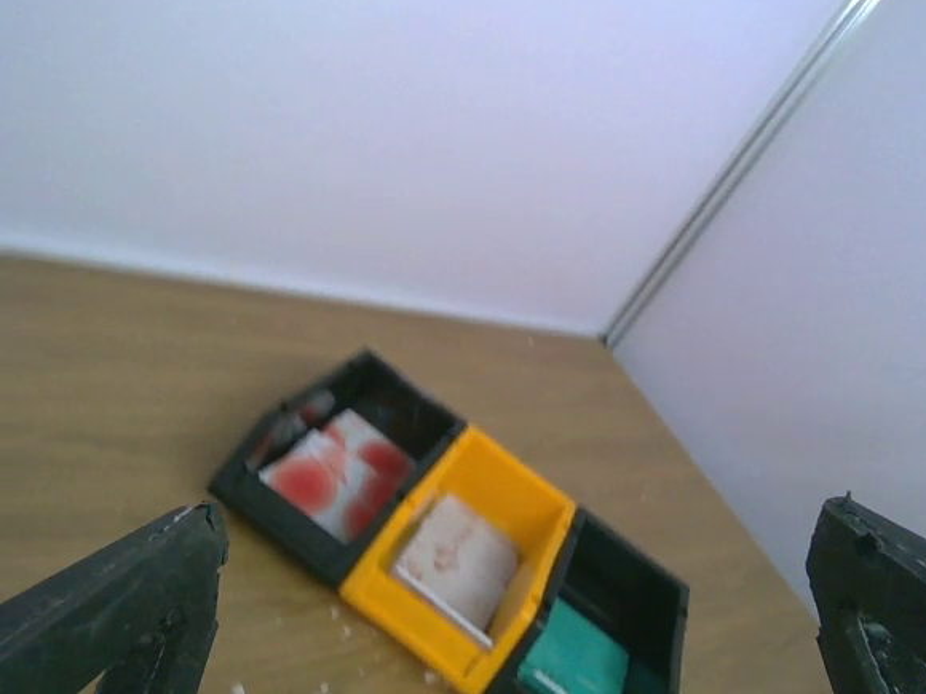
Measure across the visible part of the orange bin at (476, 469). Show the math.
Real size: about 12.1 cm
Opposite edges: (400, 507), (536, 611)
Size in the image = sqrt((536 - 400)^2 + (611 - 507)^2) = 171 px
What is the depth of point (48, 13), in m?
0.479
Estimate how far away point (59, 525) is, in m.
0.400
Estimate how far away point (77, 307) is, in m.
0.545
